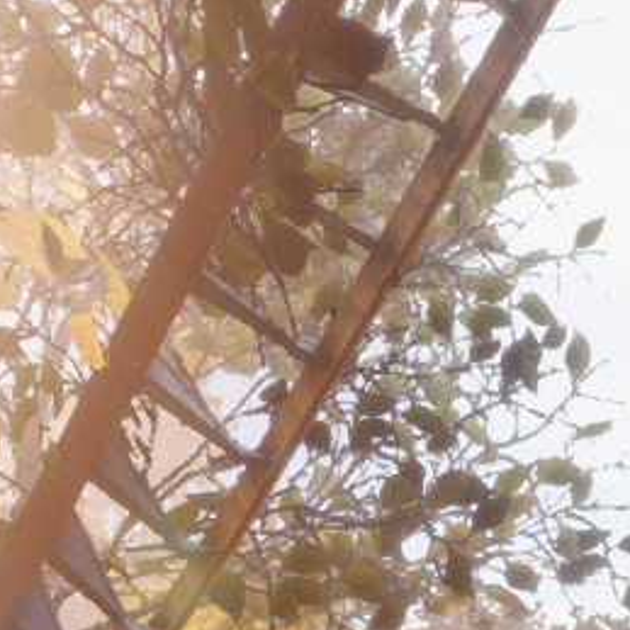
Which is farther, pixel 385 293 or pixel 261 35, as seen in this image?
pixel 385 293

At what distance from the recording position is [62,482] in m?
6.31

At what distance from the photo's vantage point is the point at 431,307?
6.86 m

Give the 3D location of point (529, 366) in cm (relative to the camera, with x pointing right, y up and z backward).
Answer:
(196, -49, -692)

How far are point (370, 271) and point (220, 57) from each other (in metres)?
1.78

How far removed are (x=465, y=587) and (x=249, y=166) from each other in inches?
194

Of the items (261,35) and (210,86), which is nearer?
(261,35)

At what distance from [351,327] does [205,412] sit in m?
1.35

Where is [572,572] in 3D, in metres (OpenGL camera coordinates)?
(4.14, -4.14, -11.70)

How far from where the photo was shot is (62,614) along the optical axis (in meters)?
46.8

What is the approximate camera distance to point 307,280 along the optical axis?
35.4ft

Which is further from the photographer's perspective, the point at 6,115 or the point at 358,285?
the point at 6,115

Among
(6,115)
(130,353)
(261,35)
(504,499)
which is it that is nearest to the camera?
(261,35)

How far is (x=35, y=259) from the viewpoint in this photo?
17.7ft

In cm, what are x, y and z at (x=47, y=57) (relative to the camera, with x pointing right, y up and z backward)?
(-197, 188, -639)

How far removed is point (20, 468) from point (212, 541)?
4.86m

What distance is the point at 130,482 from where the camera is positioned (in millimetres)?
6430

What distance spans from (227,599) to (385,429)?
2703mm

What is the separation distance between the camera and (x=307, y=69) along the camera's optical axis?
595cm

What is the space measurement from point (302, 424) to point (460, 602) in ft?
27.1

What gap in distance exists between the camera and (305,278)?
10.8 m

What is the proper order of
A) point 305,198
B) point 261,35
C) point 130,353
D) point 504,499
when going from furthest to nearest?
point 504,499
point 130,353
point 305,198
point 261,35

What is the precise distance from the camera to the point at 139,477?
656 centimetres
